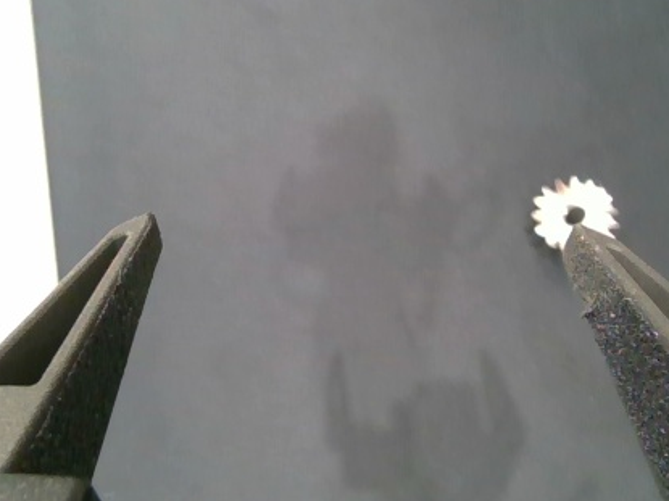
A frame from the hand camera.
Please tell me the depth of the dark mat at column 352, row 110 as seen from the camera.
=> 0.423 meters.
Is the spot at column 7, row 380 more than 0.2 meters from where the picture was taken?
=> No.
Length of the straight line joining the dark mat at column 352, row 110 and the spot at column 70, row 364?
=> 0.373 meters.
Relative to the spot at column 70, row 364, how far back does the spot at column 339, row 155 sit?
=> 0.339 meters.
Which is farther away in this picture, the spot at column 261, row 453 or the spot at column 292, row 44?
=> The spot at column 292, row 44.
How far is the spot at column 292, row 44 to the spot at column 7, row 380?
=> 0.418 meters.
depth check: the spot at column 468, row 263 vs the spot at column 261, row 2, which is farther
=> The spot at column 261, row 2.
